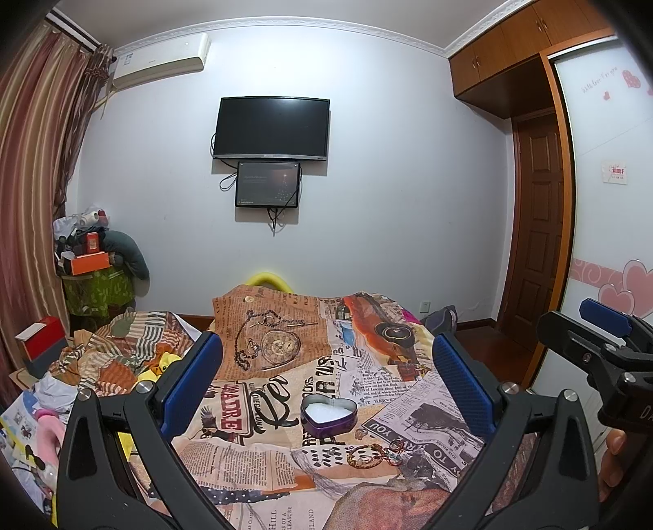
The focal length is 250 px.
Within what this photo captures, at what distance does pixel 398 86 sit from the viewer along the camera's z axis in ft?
4.92

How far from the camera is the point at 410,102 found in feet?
5.05

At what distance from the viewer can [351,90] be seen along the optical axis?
4.806 feet

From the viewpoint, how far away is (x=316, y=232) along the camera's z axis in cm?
163.2

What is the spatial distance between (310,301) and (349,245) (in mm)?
728

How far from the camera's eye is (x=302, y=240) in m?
1.63

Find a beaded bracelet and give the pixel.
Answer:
[364, 453]

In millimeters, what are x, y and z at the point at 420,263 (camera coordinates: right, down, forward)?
(705, 10, 1803)

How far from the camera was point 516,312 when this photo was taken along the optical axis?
1714 millimetres

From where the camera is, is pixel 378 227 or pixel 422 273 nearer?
pixel 378 227

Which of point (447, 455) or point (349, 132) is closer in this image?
point (447, 455)

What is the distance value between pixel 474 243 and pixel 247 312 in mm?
1875

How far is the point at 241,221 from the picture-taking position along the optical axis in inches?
60.46

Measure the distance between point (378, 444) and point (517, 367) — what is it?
175.1 cm

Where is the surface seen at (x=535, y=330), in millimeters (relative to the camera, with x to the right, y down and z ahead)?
(1692, 553, 1446)

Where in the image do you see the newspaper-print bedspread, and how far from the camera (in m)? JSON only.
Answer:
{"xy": [261, 444], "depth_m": 0.309}

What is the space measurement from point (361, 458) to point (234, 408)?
254 mm

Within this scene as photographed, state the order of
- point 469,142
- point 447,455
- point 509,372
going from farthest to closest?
point 469,142 > point 509,372 > point 447,455

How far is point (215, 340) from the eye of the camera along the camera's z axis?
0.10 meters
